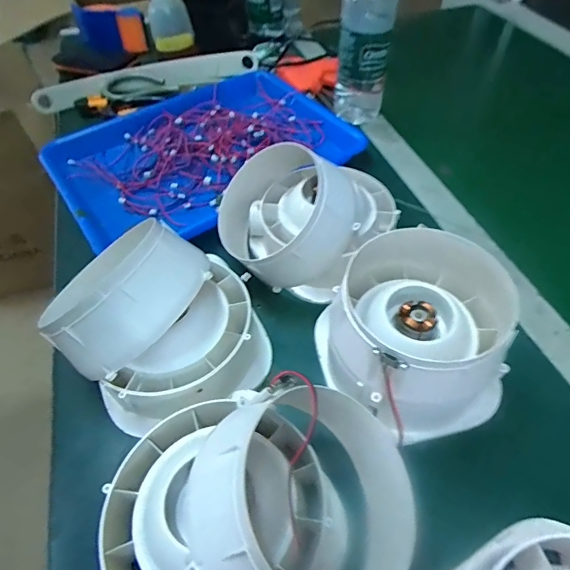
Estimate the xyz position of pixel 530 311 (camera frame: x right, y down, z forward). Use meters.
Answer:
(0.224, 0.024, 0.367)

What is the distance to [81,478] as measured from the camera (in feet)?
1.001

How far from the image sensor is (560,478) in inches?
11.85

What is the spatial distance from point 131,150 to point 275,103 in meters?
0.203

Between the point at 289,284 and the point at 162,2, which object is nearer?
the point at 289,284

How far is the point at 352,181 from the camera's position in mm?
372

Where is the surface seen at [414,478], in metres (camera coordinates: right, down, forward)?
(0.102, 0.152, 0.320)

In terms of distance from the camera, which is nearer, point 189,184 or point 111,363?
point 111,363

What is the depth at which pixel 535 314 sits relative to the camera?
14.38 inches

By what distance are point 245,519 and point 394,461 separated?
17.1 cm

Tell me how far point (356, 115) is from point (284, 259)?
33.8 cm

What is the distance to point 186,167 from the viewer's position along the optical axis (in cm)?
51.6

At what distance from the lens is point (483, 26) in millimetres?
869

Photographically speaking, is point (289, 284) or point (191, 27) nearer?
point (289, 284)

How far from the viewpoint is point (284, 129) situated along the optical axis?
55.2cm

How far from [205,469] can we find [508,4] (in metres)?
1.004

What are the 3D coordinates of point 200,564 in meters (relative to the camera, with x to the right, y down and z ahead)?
(-0.042, 0.138, 0.204)

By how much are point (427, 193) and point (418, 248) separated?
0.194m

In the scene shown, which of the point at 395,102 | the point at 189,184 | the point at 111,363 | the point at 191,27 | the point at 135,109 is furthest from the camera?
the point at 395,102

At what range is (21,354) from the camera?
54.31 inches

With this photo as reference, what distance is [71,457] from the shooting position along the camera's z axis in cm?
31.1

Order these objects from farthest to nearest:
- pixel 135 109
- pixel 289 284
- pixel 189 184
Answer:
1. pixel 135 109
2. pixel 189 184
3. pixel 289 284

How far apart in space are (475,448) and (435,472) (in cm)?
3.7
